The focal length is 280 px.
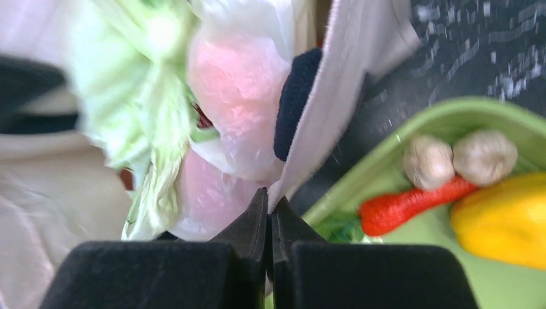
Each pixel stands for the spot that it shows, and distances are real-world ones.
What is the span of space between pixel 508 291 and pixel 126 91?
0.387 m

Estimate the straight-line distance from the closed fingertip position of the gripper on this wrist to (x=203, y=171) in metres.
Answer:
0.056

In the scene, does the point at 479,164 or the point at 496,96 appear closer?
the point at 479,164

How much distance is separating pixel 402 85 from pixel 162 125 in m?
0.254

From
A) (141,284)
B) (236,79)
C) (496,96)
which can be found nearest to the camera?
(141,284)

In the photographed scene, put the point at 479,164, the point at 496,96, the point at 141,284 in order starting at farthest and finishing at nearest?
the point at 496,96, the point at 479,164, the point at 141,284

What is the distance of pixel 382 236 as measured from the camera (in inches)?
11.98

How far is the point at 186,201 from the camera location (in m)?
0.188

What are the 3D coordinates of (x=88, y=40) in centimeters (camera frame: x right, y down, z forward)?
(-11.6, -7.4, 17.3)

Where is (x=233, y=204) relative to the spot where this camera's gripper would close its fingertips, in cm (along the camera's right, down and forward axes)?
(-2.4, 1.2, 3.3)

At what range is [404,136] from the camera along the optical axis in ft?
0.778

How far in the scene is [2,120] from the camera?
0.560 ft

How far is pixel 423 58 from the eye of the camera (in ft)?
0.977

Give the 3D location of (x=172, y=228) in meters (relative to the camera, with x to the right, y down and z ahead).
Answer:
(-0.071, 0.050, 0.194)

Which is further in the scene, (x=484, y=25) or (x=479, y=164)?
(x=484, y=25)

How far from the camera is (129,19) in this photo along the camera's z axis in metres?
0.165

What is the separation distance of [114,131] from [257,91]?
12.9 cm

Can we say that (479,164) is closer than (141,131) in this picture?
No

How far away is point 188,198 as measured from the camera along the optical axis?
18.7 centimetres

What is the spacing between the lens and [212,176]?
0.595ft

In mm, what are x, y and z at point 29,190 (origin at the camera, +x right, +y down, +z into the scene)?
(-200, 27, 225)

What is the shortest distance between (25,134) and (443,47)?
0.383 m

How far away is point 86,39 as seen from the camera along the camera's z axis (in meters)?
0.173

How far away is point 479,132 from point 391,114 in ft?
0.298

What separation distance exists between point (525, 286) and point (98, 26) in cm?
41.7

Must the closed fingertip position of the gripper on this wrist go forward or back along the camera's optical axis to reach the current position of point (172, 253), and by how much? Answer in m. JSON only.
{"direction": "back", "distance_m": 0.116}

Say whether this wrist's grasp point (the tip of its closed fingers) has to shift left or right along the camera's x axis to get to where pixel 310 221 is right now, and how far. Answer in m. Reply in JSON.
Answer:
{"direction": "right", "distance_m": 0.038}
